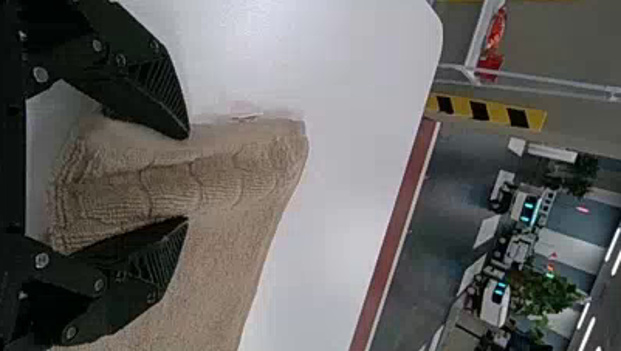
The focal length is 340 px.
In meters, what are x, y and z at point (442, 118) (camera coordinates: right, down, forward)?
(0.887, -0.387, 2.260)

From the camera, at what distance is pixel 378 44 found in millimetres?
333

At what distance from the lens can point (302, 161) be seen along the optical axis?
283 mm

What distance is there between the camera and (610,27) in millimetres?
1475

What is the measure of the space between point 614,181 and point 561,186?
1.296 metres

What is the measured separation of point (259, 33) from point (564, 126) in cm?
183.0

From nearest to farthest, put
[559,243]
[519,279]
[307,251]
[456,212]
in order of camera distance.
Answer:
[307,251] → [456,212] → [519,279] → [559,243]

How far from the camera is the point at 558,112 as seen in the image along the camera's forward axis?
157.4cm

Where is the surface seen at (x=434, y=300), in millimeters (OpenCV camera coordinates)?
(1749, 1774, 4764)

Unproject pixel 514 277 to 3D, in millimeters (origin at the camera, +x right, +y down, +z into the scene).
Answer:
(4641, 2323, 7640)

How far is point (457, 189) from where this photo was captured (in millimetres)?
4034

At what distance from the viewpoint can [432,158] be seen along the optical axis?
308.2 centimetres

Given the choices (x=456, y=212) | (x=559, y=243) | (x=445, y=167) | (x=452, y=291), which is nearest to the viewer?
(x=445, y=167)

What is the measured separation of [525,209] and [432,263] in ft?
9.133

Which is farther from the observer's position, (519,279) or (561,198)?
(561,198)

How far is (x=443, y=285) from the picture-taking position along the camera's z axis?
4.943 m

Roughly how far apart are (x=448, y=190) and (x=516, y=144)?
3411 millimetres

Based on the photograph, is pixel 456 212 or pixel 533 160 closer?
pixel 456 212

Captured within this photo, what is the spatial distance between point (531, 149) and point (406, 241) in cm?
596.3

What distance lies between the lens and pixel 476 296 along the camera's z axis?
6.571 m

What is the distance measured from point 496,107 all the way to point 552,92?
0.858ft

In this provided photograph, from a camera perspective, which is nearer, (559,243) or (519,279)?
(519,279)

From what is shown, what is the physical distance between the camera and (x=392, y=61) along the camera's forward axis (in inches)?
14.24
